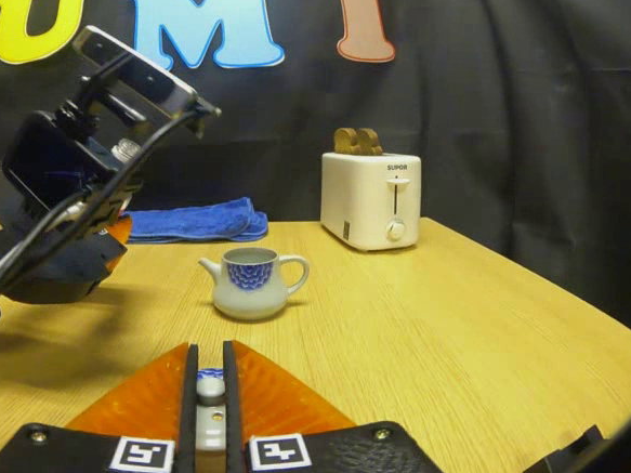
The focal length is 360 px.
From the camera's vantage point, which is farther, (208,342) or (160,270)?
(160,270)

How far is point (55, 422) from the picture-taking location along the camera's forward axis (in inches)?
5.86

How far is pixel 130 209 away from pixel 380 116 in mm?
619

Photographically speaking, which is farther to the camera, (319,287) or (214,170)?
(214,170)

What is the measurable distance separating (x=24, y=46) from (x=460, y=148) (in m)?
1.074

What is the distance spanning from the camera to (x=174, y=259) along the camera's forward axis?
49.9 cm

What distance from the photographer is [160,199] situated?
692mm

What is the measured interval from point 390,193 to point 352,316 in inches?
9.86

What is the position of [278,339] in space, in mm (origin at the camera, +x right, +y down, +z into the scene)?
(-28, 107, 304)

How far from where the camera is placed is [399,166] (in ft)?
1.689

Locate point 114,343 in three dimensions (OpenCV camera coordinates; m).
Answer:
(-0.171, 0.117, 0.260)

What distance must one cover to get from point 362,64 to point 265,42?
8.85 inches

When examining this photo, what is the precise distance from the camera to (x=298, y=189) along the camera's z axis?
744 mm

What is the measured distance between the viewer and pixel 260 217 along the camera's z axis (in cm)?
71.8

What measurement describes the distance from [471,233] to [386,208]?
0.384 m

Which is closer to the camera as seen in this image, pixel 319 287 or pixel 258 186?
pixel 319 287

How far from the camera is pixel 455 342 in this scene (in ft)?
0.965

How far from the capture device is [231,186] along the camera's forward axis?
0.712 m

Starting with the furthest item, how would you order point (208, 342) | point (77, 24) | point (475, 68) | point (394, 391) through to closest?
point (475, 68) > point (77, 24) > point (208, 342) > point (394, 391)

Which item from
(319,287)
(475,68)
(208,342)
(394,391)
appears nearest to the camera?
(394,391)

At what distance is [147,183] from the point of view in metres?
0.673

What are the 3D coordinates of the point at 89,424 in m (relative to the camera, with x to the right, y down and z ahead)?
(-0.059, 0.067, 0.072)

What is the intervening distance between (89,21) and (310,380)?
860 mm
